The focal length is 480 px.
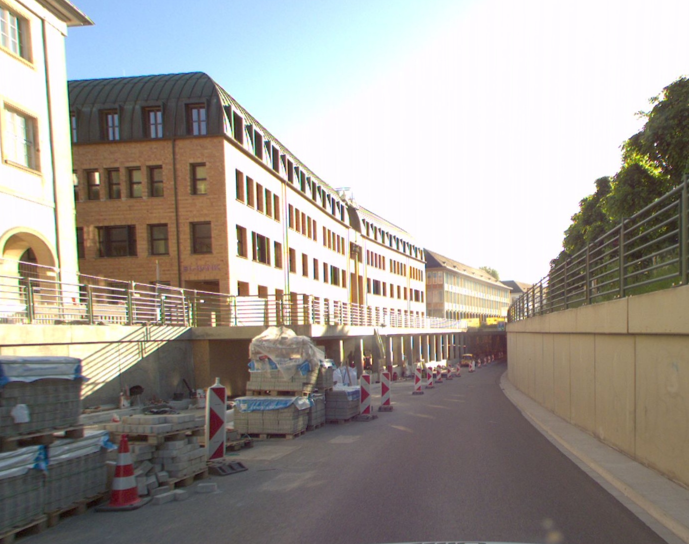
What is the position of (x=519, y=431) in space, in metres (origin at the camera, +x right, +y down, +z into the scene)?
(3.70, 3.31, 9.44)

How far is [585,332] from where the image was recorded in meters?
8.23

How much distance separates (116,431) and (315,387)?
5.64m

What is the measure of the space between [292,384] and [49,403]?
566cm

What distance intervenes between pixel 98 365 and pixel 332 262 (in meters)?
39.4

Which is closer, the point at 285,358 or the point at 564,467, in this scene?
the point at 564,467

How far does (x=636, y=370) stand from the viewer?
5.83 m

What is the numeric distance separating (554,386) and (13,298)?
22.7 metres

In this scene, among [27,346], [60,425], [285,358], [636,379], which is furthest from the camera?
[27,346]

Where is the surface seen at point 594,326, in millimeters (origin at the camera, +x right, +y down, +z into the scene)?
(4231, 859, 7570)

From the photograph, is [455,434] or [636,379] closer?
[636,379]

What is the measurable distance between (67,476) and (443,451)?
5.05 meters

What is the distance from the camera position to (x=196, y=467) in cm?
649

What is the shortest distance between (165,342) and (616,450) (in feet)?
55.9

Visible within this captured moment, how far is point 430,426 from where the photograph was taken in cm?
1066

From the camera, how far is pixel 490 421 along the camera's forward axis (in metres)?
11.1

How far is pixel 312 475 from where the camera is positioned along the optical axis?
21.1 feet

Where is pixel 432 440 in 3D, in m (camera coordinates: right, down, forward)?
(1.68, 3.16, 8.76)

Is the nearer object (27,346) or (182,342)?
(27,346)

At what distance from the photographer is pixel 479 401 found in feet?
54.9

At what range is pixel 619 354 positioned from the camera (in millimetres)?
6560

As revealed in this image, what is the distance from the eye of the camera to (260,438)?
970 cm

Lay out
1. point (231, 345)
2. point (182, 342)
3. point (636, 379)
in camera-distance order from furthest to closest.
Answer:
point (231, 345)
point (182, 342)
point (636, 379)
